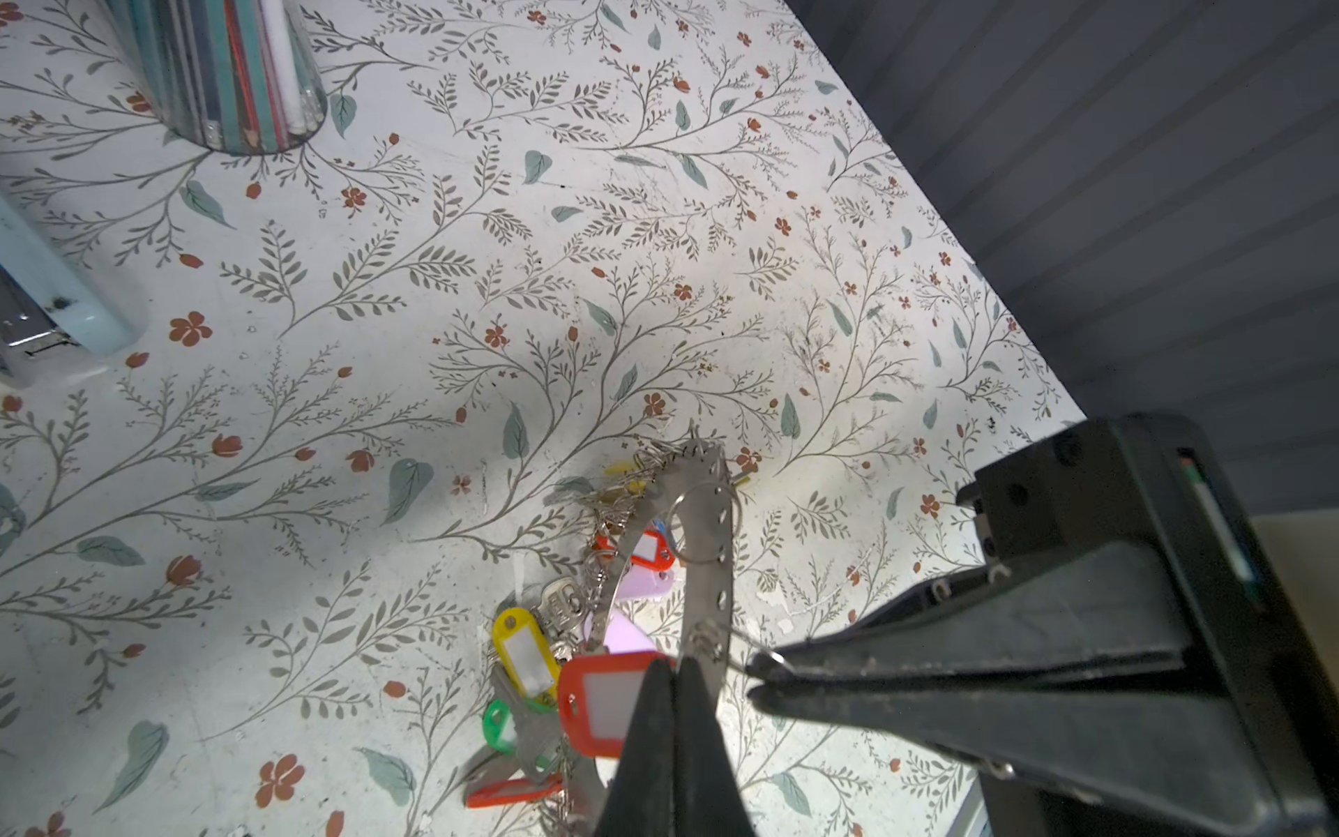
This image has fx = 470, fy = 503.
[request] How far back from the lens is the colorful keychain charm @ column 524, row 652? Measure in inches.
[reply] 9.2 inches
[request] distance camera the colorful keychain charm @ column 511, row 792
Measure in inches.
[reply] 8.6 inches
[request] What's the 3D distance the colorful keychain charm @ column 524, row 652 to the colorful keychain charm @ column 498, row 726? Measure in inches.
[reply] 1.3 inches
